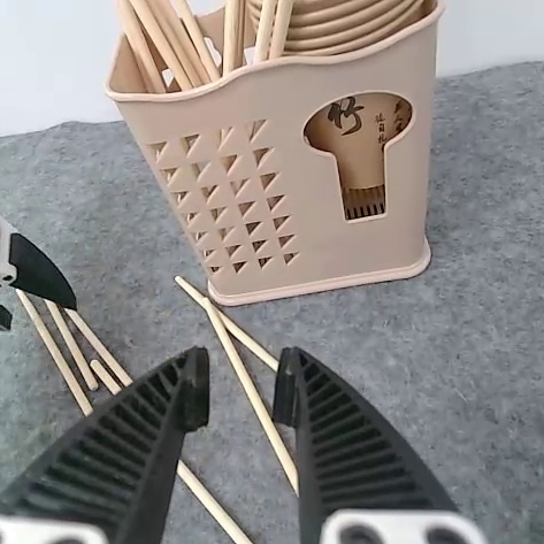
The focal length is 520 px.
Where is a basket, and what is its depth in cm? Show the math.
Position in the image: (250, 196)
Opposite edges: (155, 176), (429, 140)
Apparent span = √((429 - 155)² + (176 - 140)²) = 276 px
Physical span ≈ 13.2 cm
Depth = focal length × physical span / apparent span = 520 × 13.2 / 276 = 24.9 cm
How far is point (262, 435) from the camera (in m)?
0.277
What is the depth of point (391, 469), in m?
0.089
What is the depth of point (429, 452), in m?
0.250
